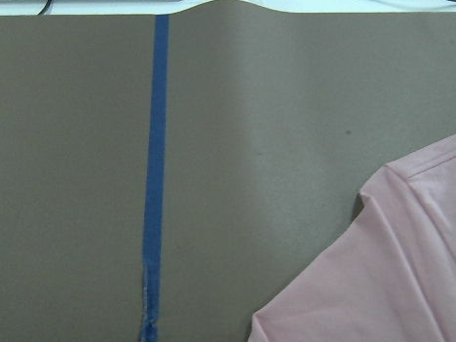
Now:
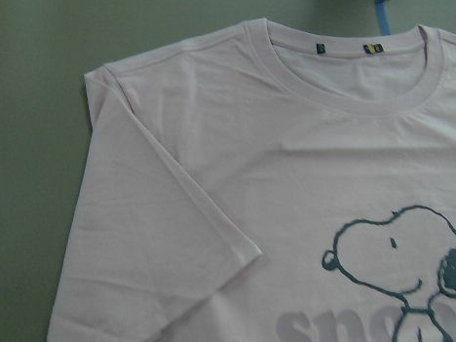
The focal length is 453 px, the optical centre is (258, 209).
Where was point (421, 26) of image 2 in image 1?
out of view
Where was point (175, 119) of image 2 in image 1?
out of view
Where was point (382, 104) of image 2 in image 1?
out of view
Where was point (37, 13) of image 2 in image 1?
[284, 96]
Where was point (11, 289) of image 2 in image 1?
out of view
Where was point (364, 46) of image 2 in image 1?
out of view
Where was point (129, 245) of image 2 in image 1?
out of view
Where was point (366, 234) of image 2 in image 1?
out of view
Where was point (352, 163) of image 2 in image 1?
out of view
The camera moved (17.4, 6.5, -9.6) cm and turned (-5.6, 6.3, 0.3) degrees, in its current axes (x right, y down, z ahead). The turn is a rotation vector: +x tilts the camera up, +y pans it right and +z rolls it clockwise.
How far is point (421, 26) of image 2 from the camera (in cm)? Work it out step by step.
Same point in image 1: out of view, so can't triangulate
Depth ≈ 45.0 cm
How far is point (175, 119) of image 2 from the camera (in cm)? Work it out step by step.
Same point in image 1: out of view, so can't triangulate
Depth ≈ 36.5 cm
